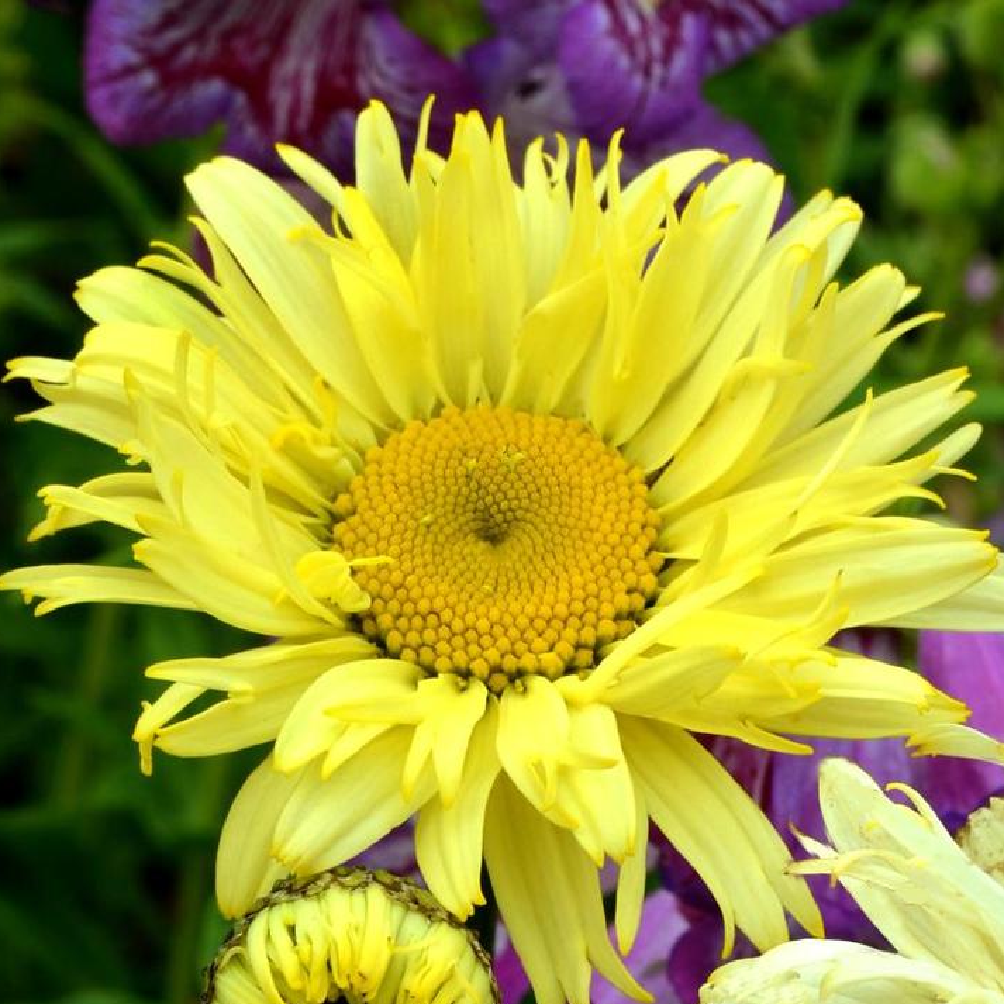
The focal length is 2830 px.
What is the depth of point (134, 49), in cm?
31.6
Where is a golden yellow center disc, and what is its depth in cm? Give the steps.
Location: (499, 542)
Edge pixels: (333, 528), (659, 559)
Size in pixels = √((659 − 333)² + (559 − 528)²) = 327 px
Actual size ≈ 2.8 cm
Distance from the camera = focal length × actual size / size in pixels = 2830 × 2.8 / 327 = 24.2 cm
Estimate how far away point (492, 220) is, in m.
0.240
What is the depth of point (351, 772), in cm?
22.0
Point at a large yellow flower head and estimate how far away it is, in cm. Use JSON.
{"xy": [514, 514], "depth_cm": 24.5}
